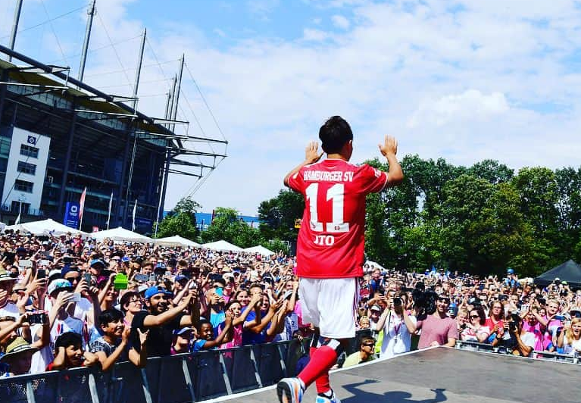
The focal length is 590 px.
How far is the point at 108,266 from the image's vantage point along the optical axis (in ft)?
51.2

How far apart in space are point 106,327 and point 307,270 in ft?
10.3

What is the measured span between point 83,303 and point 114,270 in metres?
5.55

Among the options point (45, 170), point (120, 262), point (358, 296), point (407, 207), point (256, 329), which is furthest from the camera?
point (407, 207)

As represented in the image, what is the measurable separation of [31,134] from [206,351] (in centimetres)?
5998

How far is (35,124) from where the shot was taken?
236 ft

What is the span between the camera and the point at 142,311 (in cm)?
684

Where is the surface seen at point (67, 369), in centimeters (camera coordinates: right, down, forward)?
(-205, 155, 562)

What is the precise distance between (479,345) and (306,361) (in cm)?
263

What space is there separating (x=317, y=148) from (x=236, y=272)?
619 inches

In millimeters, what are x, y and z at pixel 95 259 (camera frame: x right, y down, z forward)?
(-4801, 1436, 15022)

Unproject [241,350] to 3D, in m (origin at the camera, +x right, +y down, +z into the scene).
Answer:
(-0.63, 1.94, 7.76)

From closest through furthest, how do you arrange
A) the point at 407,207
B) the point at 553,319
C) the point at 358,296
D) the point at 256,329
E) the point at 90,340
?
the point at 358,296 → the point at 90,340 → the point at 256,329 → the point at 553,319 → the point at 407,207

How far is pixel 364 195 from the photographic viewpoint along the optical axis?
4174 millimetres

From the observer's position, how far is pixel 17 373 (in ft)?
20.0

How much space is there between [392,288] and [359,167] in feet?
47.1

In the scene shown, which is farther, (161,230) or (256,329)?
(161,230)

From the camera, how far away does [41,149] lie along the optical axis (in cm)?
6188

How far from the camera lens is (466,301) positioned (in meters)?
16.7

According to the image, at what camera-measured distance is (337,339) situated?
396 cm

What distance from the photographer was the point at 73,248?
25256 millimetres

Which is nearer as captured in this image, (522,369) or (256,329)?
(522,369)

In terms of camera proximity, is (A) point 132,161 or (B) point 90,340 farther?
(A) point 132,161
